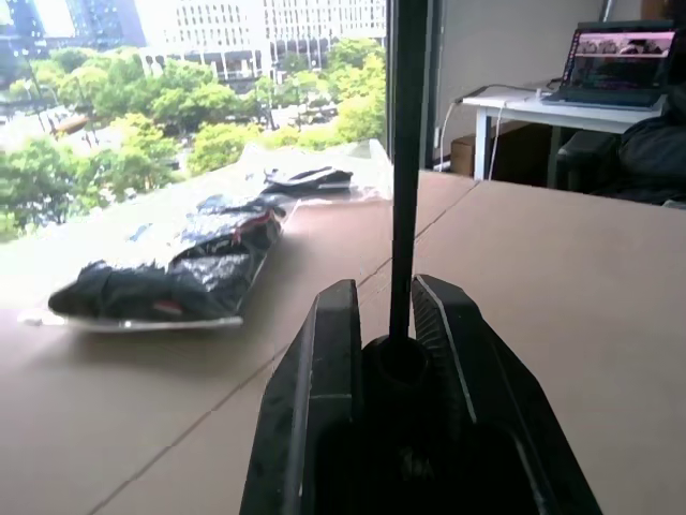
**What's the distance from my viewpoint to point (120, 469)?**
Estimated at 21.4 centimetres.

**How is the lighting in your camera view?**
Bright daylight comes through the window, washing out the upper left of the view.

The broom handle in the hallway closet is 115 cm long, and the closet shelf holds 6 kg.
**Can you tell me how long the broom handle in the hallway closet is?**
115 cm

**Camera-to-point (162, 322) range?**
28.3 centimetres or so.

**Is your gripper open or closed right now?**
My gripper's jaws are partly open, with a gap between them.

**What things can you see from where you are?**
I can see my black gripper, plastic-wrapped packages on a tan surface, a laptop on a white table, and a window overlooking trees and buildings.

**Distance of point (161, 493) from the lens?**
It's 20.4 centimetres away.

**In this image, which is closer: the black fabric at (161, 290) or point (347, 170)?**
The black fabric at (161, 290), by the look of it.

